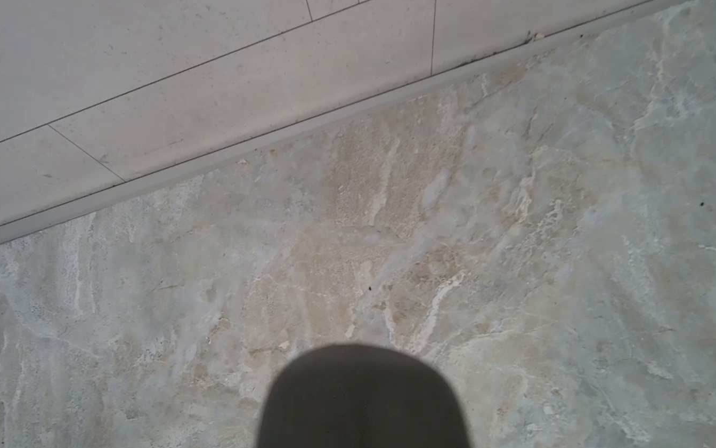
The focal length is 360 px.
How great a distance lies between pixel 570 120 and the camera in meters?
0.312

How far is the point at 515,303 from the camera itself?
268mm

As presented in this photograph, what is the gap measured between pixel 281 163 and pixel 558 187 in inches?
9.19

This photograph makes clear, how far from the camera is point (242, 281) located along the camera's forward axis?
30.2cm

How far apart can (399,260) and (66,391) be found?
308 mm

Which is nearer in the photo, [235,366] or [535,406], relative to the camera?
[535,406]

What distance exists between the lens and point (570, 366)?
0.819ft

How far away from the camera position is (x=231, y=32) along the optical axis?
0.278 m

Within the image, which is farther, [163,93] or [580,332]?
[163,93]

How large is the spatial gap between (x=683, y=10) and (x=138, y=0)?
424 mm

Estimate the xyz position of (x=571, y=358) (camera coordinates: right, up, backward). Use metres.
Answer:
(0.149, -0.089, -0.251)

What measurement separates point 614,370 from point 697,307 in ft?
0.229

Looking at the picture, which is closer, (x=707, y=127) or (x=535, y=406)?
(x=535, y=406)

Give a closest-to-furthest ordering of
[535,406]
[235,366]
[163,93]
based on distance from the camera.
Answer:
[535,406] < [235,366] < [163,93]

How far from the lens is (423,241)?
0.293 meters

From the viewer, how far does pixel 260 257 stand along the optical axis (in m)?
0.307

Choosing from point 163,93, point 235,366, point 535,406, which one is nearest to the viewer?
point 535,406

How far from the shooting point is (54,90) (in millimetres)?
275

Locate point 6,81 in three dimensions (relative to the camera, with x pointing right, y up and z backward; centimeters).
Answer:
(-25.8, 9.6, -26.0)

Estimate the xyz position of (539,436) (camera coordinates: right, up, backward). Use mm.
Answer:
(123, -135, -237)

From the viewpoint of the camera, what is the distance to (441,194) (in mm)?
305

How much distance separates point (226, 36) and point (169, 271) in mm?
189

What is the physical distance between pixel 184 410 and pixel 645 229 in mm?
376
